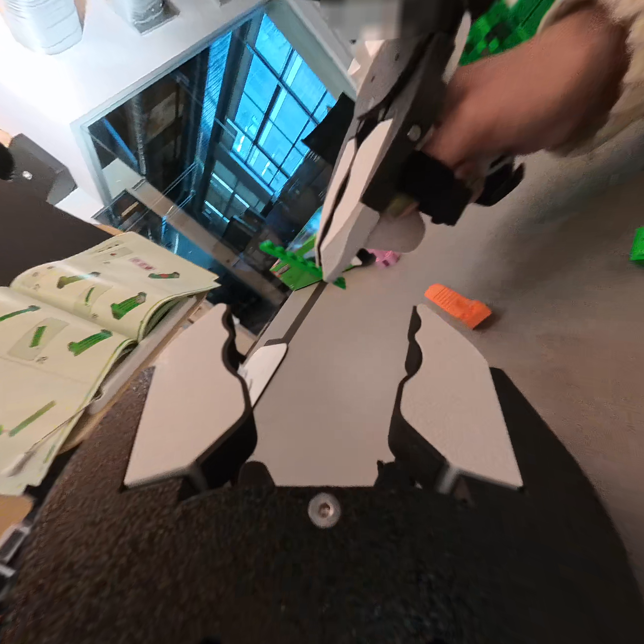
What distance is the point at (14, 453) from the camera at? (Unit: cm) 26.6 cm.
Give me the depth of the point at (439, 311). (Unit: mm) 217 mm.
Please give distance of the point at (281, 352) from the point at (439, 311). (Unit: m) 0.277 m.
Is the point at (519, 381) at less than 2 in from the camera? No.
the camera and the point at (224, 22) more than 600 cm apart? No.
